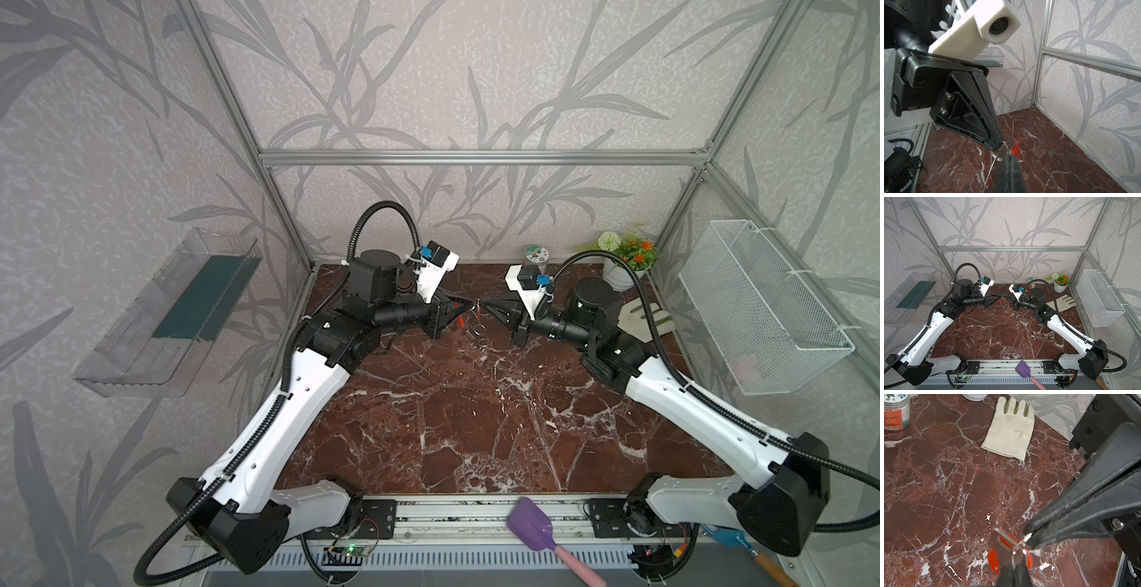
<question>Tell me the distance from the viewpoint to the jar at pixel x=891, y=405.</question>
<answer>0.485 meters</answer>
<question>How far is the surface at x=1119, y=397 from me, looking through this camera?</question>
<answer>0.129 meters</answer>
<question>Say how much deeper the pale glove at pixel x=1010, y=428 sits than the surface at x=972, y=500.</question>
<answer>0.143 meters</answer>
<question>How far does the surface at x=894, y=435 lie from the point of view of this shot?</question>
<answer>0.544 meters</answer>
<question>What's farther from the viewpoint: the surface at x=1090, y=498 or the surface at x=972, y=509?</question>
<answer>the surface at x=972, y=509</answer>
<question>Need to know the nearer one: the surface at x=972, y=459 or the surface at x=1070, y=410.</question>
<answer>the surface at x=972, y=459</answer>
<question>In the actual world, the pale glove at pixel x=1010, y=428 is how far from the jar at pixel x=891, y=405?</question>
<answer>0.330 meters</answer>
